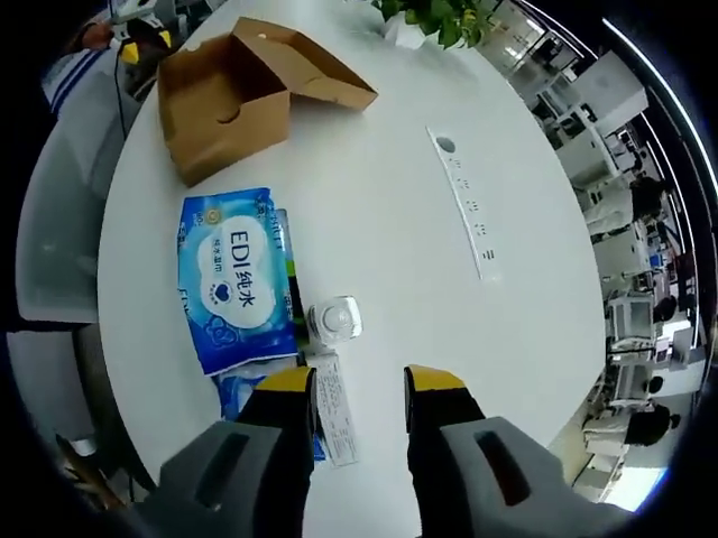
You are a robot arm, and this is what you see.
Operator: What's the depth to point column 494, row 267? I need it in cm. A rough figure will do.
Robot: 33 centimeters
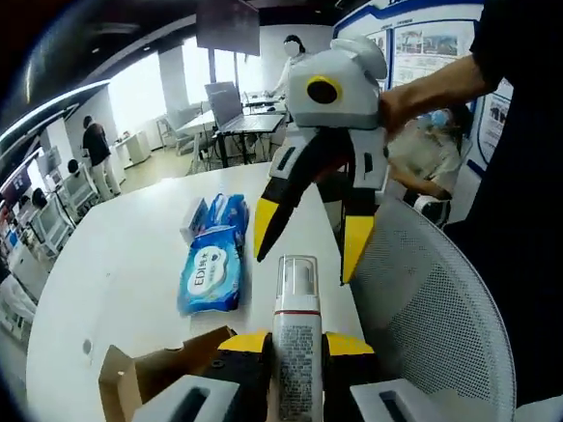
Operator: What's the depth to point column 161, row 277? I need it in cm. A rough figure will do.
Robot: 37 centimeters
